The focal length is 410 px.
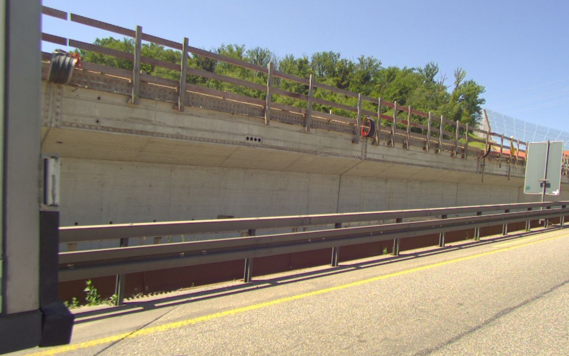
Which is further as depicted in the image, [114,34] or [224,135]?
[224,135]

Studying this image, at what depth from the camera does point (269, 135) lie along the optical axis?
1178cm

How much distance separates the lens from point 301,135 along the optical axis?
12.6 metres

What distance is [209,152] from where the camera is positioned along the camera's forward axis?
11.0 m

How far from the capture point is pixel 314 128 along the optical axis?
1302 cm

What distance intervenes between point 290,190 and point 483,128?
12759 mm

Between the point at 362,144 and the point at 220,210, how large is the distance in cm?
579

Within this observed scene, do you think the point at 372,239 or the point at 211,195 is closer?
the point at 372,239

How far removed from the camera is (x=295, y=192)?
550 inches

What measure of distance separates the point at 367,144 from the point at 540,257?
7.32 m

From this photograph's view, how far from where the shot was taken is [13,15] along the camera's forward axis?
46.0 inches

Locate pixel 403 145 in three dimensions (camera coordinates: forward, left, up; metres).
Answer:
(16.49, -4.78, 1.25)

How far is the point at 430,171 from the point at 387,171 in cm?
295

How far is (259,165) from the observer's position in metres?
12.7

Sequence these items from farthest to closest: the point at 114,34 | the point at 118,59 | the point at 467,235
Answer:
the point at 467,235
the point at 118,59
the point at 114,34

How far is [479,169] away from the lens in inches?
846

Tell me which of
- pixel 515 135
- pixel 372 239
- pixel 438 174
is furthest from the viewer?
pixel 515 135

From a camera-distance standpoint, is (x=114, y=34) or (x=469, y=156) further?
(x=469, y=156)

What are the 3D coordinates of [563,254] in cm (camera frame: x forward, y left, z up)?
(898, -612, -161)

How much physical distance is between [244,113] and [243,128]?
0.40m

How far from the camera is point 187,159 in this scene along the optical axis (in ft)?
36.2

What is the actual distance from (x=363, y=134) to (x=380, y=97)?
1.57 metres

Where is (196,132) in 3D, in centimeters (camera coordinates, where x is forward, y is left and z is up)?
(1023, 220, 110)
